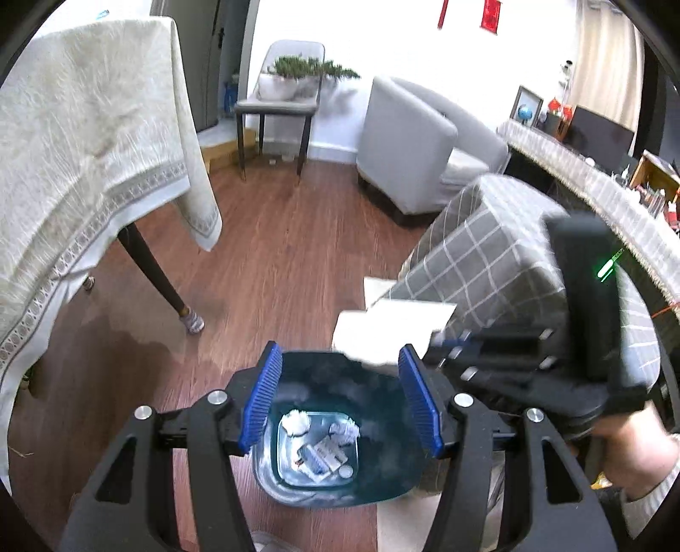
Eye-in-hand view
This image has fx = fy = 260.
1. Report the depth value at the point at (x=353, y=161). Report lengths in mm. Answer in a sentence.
The point at (x=353, y=161) appears at a camera distance of 1633 mm.
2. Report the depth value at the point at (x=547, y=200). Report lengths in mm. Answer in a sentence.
The point at (x=547, y=200) appears at a camera distance of 425 mm.
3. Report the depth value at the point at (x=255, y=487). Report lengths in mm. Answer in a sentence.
The point at (x=255, y=487) appears at a camera distance of 422 mm.
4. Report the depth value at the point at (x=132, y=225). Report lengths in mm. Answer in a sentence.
The point at (x=132, y=225) appears at a camera distance of 359 mm.
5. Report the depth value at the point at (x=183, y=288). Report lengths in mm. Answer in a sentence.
The point at (x=183, y=288) appears at a camera distance of 740 mm.
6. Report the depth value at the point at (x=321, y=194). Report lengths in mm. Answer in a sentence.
The point at (x=321, y=194) appears at a camera distance of 1275 mm.
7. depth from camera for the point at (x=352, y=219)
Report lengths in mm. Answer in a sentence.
Relative to the camera, the point at (x=352, y=219) sits at a depth of 1154 mm.
